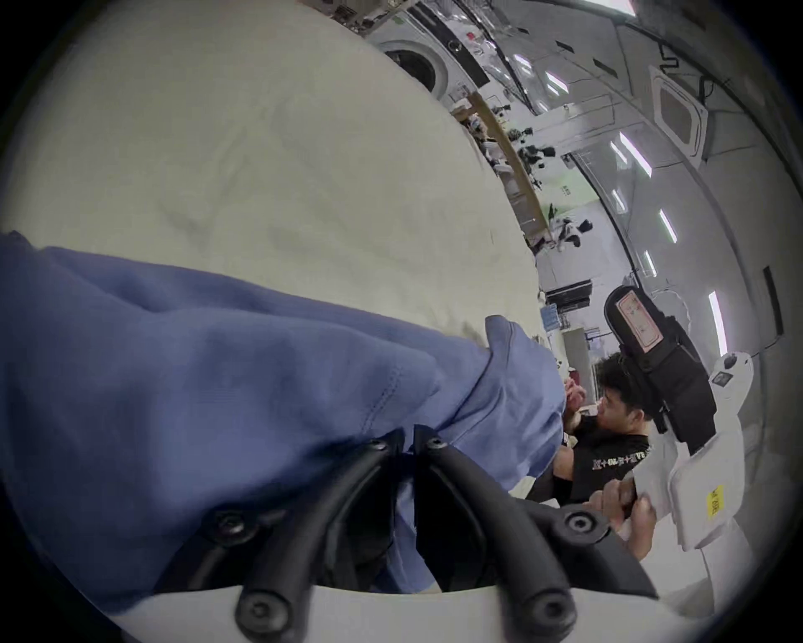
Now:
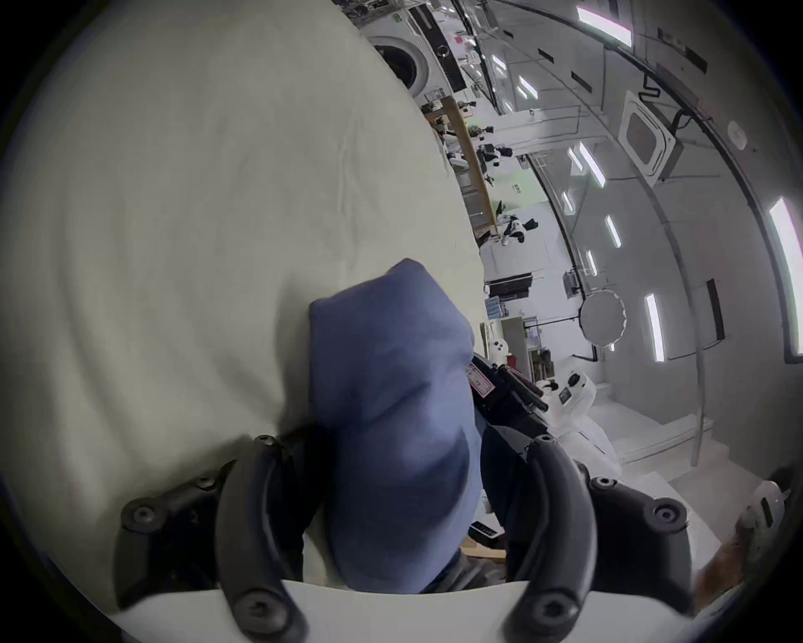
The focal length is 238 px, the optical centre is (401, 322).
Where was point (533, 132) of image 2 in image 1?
[572, 128]
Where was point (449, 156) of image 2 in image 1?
[493, 162]
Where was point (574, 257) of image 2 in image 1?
[632, 259]
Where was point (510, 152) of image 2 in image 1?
[552, 152]
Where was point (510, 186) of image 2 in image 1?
[558, 188]
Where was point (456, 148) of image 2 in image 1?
[499, 155]
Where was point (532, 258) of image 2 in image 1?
[590, 264]
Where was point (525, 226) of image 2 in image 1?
[579, 229]
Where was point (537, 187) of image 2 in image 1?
[586, 187]
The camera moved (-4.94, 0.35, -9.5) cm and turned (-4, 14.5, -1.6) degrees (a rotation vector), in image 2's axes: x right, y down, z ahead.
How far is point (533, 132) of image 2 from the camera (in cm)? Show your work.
Match in image 1: (572, 128)
Lens distortion: too large to triangulate
Estimated depth: about 446.8 cm
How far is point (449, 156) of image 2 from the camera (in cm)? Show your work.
Match in image 1: (493, 162)
Lens distortion: too large to triangulate
Estimated depth: about 368.9 cm
